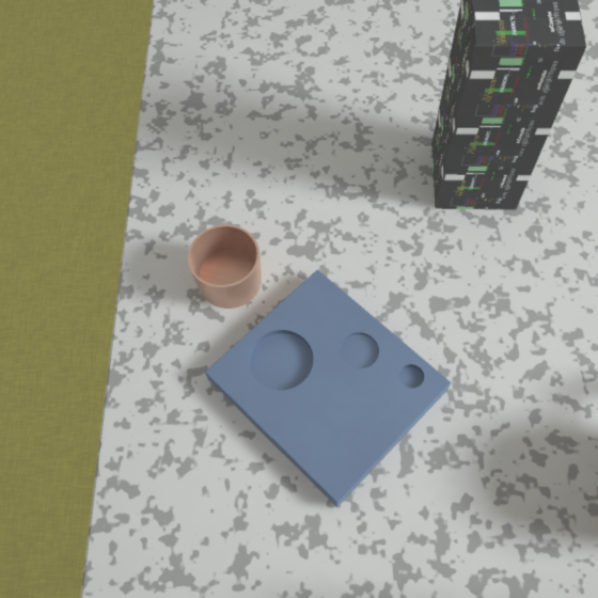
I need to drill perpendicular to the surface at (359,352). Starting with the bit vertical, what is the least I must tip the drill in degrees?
0°
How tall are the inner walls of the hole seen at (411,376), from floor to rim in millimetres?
5mm
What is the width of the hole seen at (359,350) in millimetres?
26mm
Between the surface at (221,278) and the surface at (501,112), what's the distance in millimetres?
218mm
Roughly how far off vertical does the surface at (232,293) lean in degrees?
2°
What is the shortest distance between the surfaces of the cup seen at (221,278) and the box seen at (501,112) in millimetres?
139mm
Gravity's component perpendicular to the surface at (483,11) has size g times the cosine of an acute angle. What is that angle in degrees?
0°
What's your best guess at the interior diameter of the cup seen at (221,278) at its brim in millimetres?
46mm
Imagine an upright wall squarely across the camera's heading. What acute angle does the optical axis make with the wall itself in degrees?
26°
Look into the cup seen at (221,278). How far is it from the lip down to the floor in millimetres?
30mm
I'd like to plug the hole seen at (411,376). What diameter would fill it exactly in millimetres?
17mm
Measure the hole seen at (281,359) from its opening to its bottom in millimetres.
6mm
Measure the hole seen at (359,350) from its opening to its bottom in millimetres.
4mm
